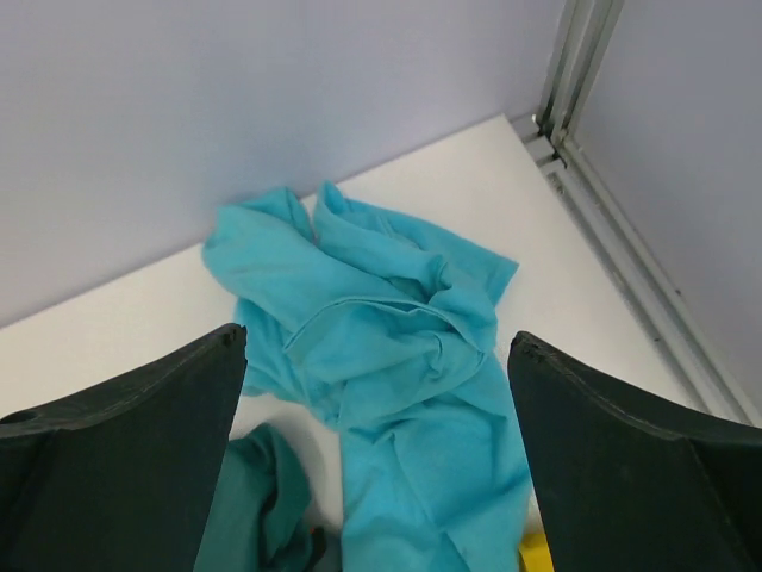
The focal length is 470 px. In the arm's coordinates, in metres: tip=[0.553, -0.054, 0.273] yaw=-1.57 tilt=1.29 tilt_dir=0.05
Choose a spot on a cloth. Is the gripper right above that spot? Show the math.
Cloth: pixel (366, 312)
Spot straight below the gripper: (430, 429)
Gap right in the picture ≈ -0.045 m
Gap up in the picture ≈ 0.087 m
Picture right, in the arm's axes = (cos(yaw), sin(yaw)) = (cos(-1.57), sin(-1.57)) = (0.001, -1.000)
Picture up, in the arm's axes = (-sin(yaw), cos(yaw)) = (1.000, 0.001)
Move = gap right × picture right + gap up × picture up = -0.045 × (0.001, -1.000) + 0.087 × (1.000, 0.001) = (0.087, 0.045) m
Goal = tip + move = (0.553, -0.054) + (0.087, 0.045) = (0.640, -0.009) m
Distance to move = √(0.087² + 0.045²) = 0.098 m
Lined up (within 0.02 m)? 0.098 ≥ 0.02, so no
